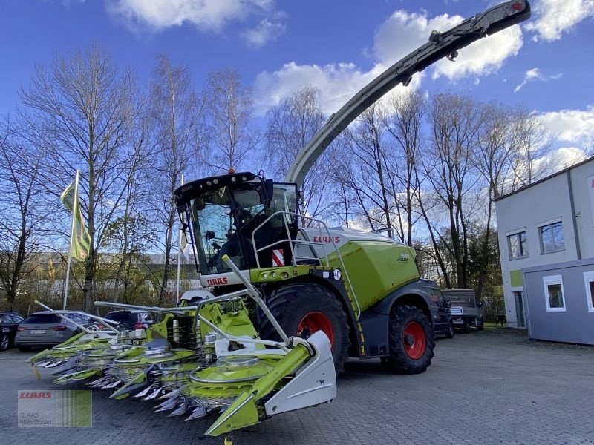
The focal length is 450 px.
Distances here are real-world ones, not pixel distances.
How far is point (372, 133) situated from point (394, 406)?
25.6m

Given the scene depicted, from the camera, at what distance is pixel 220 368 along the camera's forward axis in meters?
4.58

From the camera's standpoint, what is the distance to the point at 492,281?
37562mm

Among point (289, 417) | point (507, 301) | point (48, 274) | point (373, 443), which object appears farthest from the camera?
point (48, 274)

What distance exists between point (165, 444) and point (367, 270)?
199 inches

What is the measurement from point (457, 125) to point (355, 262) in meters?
26.0

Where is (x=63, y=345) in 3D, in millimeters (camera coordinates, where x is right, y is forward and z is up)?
(-4109, 7879, -2163)

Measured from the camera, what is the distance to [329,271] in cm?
753

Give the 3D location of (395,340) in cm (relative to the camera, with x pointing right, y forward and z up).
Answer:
(193, 877, -232)

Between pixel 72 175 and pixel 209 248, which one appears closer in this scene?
pixel 209 248

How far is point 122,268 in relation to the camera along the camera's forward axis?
25031 millimetres

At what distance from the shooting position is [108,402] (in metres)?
6.70

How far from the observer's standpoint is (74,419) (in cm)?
579

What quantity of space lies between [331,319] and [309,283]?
0.65 m

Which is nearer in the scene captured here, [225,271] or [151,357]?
[151,357]

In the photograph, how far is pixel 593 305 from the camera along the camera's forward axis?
46.1ft

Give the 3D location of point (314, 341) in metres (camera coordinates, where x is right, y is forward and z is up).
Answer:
(0.18, 4.58, -1.22)

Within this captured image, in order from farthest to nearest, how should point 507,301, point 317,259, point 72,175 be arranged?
1. point 507,301
2. point 72,175
3. point 317,259

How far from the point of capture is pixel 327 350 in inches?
180

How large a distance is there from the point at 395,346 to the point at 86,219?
16.7 meters

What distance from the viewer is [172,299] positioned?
25891 millimetres

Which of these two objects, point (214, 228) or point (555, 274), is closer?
point (214, 228)

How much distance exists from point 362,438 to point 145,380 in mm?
2719
